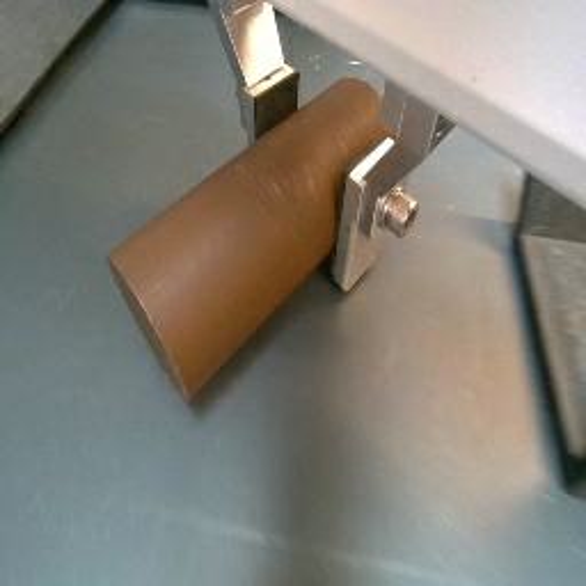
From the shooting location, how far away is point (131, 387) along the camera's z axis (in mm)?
122

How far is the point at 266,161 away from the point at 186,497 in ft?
0.275

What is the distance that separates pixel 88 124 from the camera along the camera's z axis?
19.2cm

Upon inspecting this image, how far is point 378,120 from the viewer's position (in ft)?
0.455

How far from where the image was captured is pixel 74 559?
9.9 centimetres

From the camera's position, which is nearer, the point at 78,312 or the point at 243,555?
the point at 243,555

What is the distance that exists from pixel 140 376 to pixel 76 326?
3.2 cm

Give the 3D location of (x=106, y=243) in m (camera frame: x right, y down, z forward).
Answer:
(-0.077, -0.017, 0.153)

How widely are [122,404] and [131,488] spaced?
0.022 m

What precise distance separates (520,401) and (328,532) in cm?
7.4

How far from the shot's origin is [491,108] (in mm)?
59

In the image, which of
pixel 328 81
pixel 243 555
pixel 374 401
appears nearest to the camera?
pixel 243 555

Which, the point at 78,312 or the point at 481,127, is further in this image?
the point at 78,312

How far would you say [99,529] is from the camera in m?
0.102

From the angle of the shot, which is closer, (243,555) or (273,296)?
(243,555)

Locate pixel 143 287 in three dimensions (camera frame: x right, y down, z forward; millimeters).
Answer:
(-40, -2, 99)

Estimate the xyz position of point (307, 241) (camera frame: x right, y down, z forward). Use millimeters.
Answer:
(8, -14, 124)

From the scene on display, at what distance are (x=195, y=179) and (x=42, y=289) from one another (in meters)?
0.073

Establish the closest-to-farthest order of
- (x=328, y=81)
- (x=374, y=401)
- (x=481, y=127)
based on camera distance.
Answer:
(x=481, y=127), (x=374, y=401), (x=328, y=81)

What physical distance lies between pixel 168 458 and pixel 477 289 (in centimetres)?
12.4

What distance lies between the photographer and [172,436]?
0.115 metres

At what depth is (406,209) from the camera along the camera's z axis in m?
0.119

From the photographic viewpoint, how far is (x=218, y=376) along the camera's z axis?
0.125 metres
